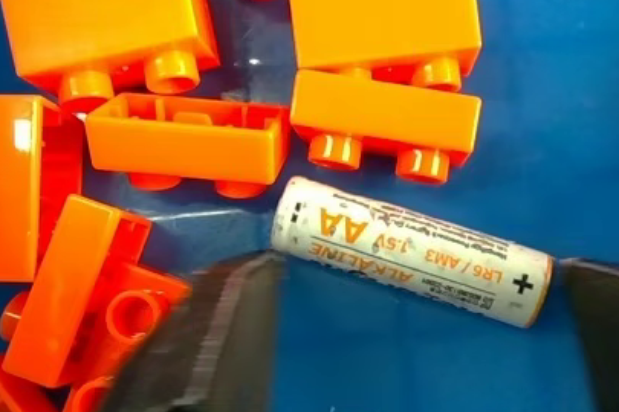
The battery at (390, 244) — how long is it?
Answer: 1.8 inches
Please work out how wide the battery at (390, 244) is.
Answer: 0.5 inches
